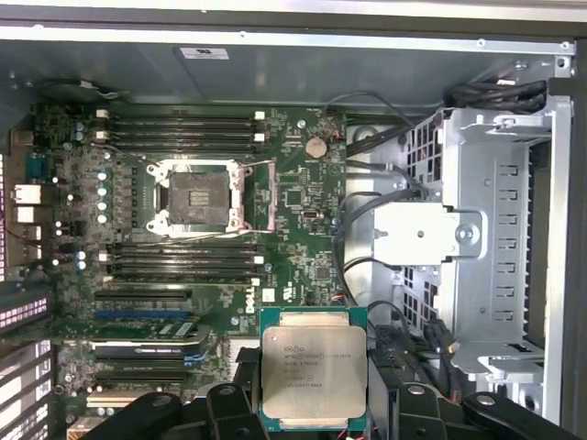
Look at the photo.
distance camera point <331, 361>
[inches] A rough figure will do. Roughly 6 inches
How far is it from point <447, 224> over to point <127, 181>? [inches] A rough figure will do. Roughly 11 inches
Which is at a greater distance from the camera, point <393, 186> or point <447, 224>? Point <393, 186>
